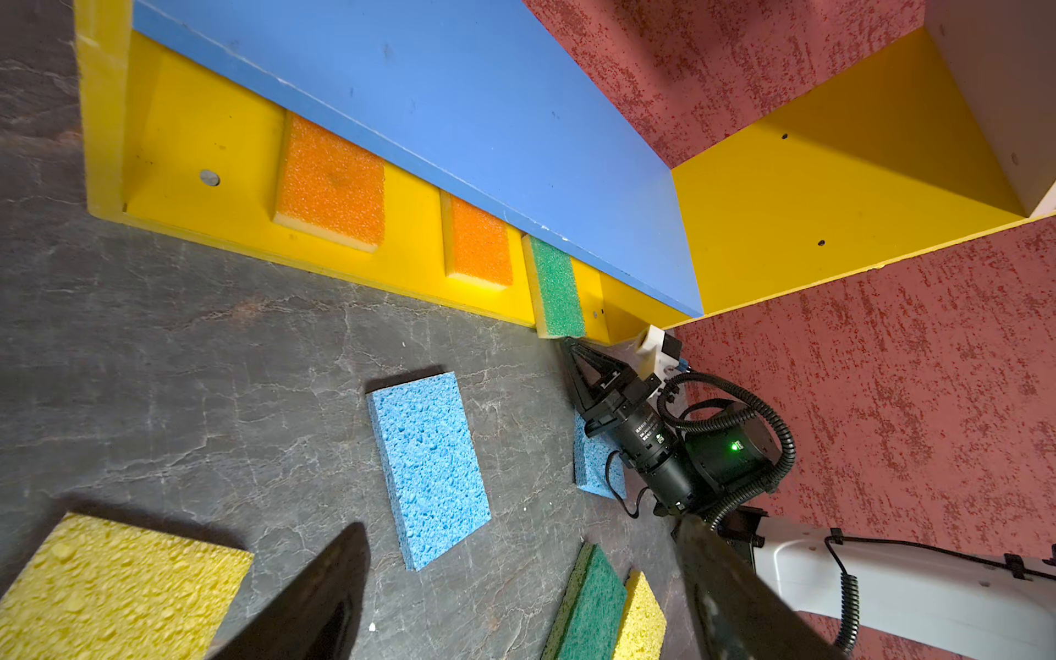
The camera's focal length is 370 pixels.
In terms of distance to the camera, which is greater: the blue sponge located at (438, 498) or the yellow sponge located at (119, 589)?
blue sponge
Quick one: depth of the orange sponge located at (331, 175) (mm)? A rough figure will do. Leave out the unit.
265
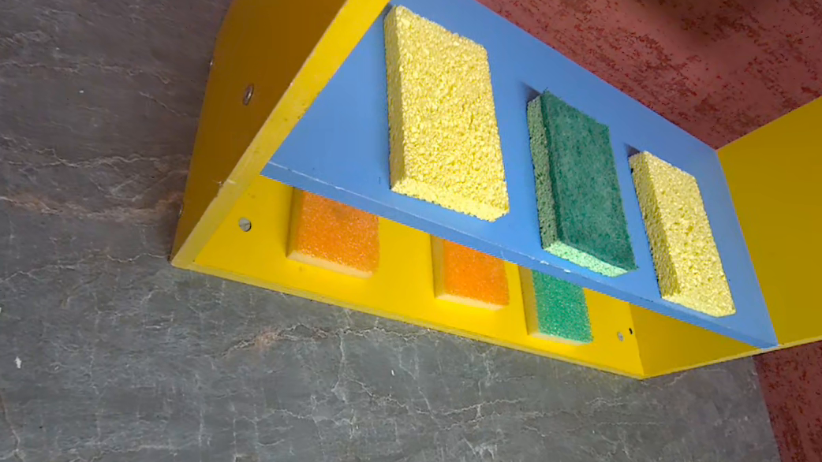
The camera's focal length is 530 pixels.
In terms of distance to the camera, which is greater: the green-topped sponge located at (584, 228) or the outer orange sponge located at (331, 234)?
outer orange sponge
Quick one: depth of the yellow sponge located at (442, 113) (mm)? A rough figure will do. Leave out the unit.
317
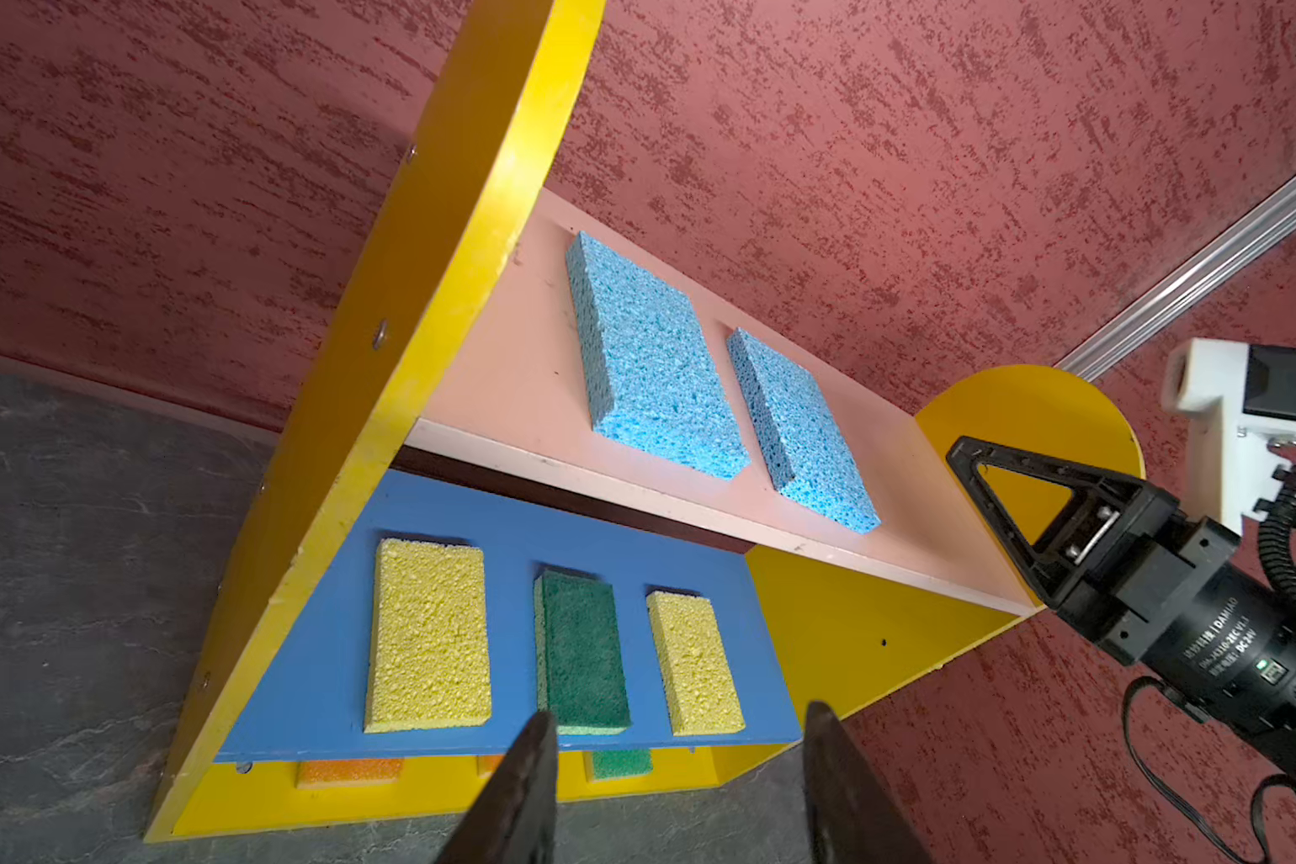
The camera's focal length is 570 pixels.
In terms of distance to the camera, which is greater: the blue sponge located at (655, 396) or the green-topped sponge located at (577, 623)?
green-topped sponge
